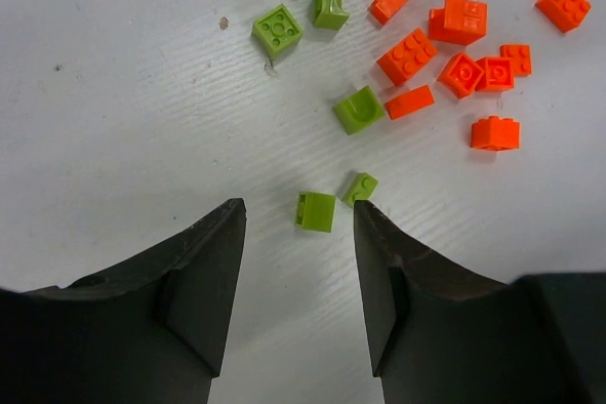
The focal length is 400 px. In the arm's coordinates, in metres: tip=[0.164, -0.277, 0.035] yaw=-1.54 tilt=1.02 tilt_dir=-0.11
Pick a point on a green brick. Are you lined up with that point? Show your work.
Green brick: at (317, 212)
Where the gripper would land if it went straight down: (293, 208)
Gap right in the picture: about 0.008 m
Gap up in the picture: about -0.001 m
Picture right, in the arm's axes = (cos(yaw), sin(yaw)) = (cos(-1.54), sin(-1.54)) = (0.031, -1.000)
Picture up, in the arm's axes = (-sin(yaw), cos(yaw)) = (1.000, 0.031)
Move = gap right * picture right + gap up * picture up = 0.008 * (0.031, -1.000) + (-0.001) * (1.000, 0.031) = (-0.001, -0.008) m
Goal = tip + move = (0.164, -0.277) + (-0.001, -0.008) = (0.163, -0.285) m
Distance to move = sqrt((-0.001)^2 + (-0.008)^2) = 0.008 m
Lined up (within 0.02 m)? 0.008 < 0.02, so yes
